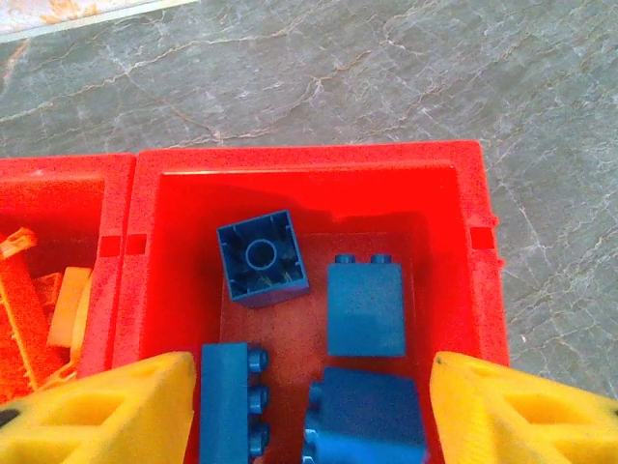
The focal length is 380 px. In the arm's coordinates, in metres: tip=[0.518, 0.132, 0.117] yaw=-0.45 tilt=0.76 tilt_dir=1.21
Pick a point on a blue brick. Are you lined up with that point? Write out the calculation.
Blue brick: pixel (365, 294)
Going straight down, the gripper lands at: (328, 361)
Gap right in the picture: about 0.016 m
Gap up in the picture: about 0.027 m
Picture right, in the arm's axes = (cos(yaw), sin(yaw)) = (cos(-0.45), sin(-0.45)) = (0.900, -0.435)
Picture up, in the arm's axes = (-sin(yaw), cos(yaw)) = (0.435, 0.900)
Move = gap right * picture right + gap up * picture up = 0.016 * (0.900, -0.435) + 0.027 * (0.435, 0.900) = (0.026, 0.017) m
Goal = tip + move = (0.518, 0.132) + (0.026, 0.017) = (0.544, 0.149) m
Distance to move = sqrt(0.026^2 + 0.017^2) = 0.031 m
Lined up (within 0.02 m)? 0.031 >= 0.02, so no
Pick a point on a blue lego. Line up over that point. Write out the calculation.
Blue lego: pixel (261, 253)
Going straight down, the gripper lands at: (328, 361)
Gap right in the picture: about -0.028 m
Gap up in the picture: about 0.044 m
Picture right, in the arm's axes = (cos(yaw), sin(yaw)) = (cos(-0.45), sin(-0.45)) = (0.900, -0.435)
Picture up, in the arm's axes = (-sin(yaw), cos(yaw)) = (0.435, 0.900)
Move = gap right * picture right + gap up * picture up = -0.028 * (0.900, -0.435) + 0.044 * (0.435, 0.900) = (-0.006, 0.052) m
Goal = tip + move = (0.518, 0.132) + (-0.006, 0.052) = (0.512, 0.184) m
Distance to move = sqrt((-0.006)^2 + 0.052^2) = 0.052 m
Lined up before the move (within 0.02 m)? 0.052 >= 0.02, so no
